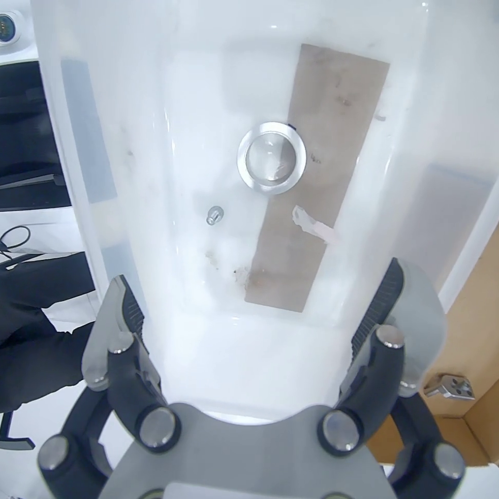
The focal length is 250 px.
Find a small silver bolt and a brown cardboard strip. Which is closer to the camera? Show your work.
Small silver bolt: pixel (216, 213), depth: about 21.4 cm
Brown cardboard strip: pixel (338, 88), depth: about 16.5 cm
Comparison: 16.5 < 21.4
Answer: brown cardboard strip
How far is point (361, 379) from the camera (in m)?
0.072
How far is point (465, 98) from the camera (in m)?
0.163
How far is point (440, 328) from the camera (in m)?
0.082
